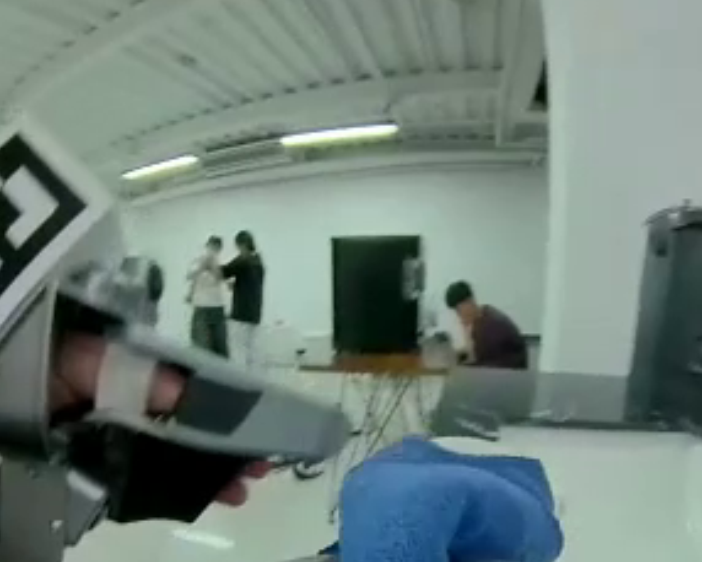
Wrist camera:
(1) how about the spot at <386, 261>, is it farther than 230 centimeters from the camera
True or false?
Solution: false
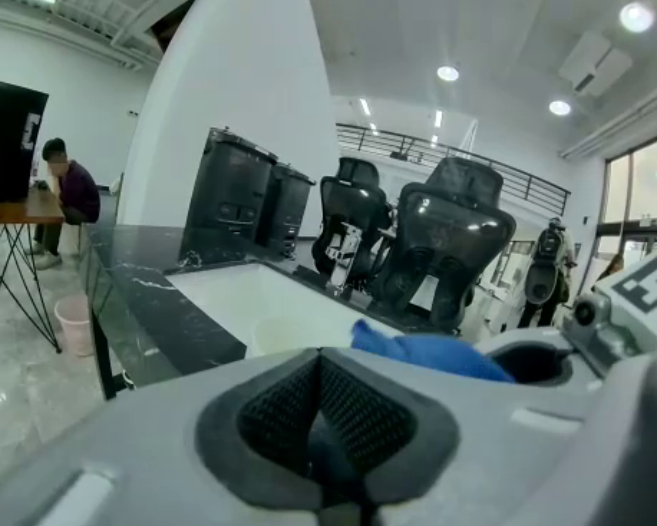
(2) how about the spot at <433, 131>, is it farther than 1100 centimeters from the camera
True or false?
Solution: false
